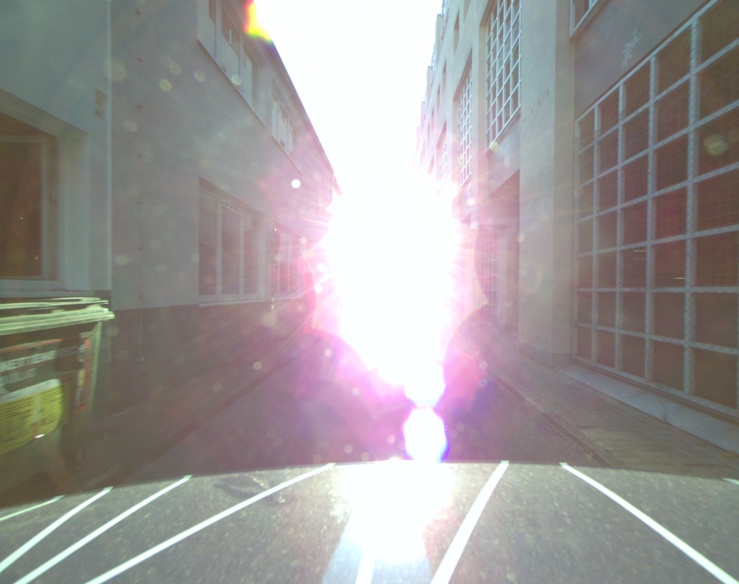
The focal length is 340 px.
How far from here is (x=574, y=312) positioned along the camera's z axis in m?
5.77

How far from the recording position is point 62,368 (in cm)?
254

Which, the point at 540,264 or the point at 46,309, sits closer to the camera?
the point at 46,309

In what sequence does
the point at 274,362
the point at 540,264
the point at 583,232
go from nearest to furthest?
the point at 583,232, the point at 540,264, the point at 274,362

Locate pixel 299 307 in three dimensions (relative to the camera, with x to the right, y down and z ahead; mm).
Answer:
(-2259, 506, 11270)

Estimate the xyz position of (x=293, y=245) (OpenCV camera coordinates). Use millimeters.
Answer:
(-2479, -1564, 11464)

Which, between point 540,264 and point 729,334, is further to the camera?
point 540,264

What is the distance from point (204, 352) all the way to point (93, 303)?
215 centimetres

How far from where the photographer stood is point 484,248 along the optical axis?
577 inches

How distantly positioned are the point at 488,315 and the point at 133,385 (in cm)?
1274

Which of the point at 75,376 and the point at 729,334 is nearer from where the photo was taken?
the point at 75,376

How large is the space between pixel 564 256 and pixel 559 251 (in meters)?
0.13

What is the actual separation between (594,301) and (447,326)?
30.0 ft

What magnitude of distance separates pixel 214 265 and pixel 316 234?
25.8 ft

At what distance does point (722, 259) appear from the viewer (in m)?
3.18

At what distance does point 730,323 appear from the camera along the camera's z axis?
316 cm

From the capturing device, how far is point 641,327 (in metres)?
4.29

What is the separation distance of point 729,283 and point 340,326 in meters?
13.4

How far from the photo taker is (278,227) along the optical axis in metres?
9.21

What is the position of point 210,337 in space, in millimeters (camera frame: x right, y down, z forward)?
(-2671, 777, 5922)

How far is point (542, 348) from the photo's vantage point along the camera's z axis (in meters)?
6.20

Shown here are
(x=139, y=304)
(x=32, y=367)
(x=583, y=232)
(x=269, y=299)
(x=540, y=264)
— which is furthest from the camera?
(x=269, y=299)

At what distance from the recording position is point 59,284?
3595 mm
